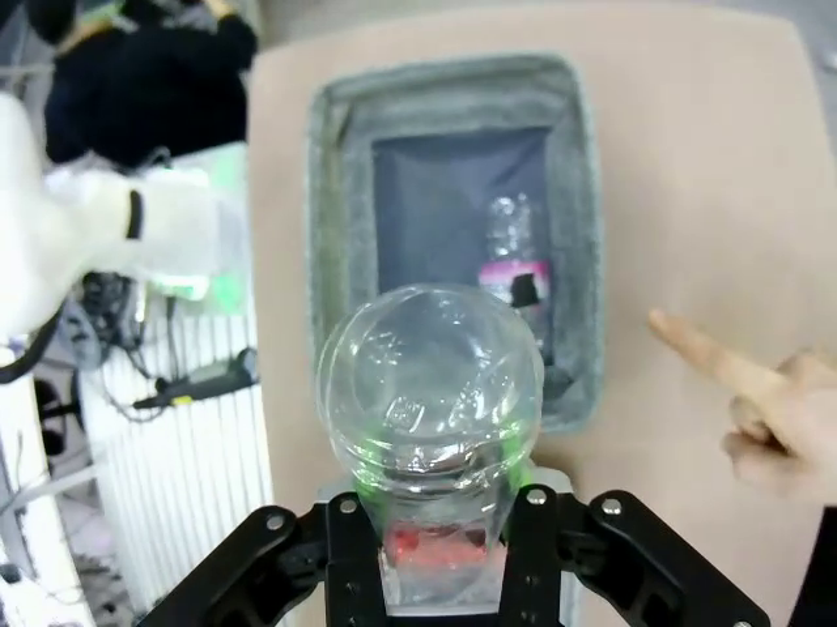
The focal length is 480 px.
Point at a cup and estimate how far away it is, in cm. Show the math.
Pixel: (432, 393)
Endpoints: (351, 474), (541, 393)
Size in the image = √((541 - 351)² + (474 - 393)²) = 207 px
Actual size ≈ 4.6 cm
Distance from the camera = focal length × actual size / size in the image = 480 × 4.6 / 207 = 10.7 cm
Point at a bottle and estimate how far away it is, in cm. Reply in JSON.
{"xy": [513, 274], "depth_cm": 35.2}
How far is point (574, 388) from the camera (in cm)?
36.6
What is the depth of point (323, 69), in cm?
43.8
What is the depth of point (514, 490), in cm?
10.6
